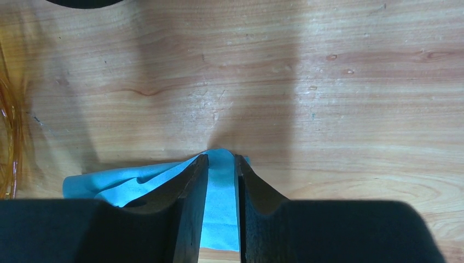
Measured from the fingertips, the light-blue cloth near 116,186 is 81 mm away.
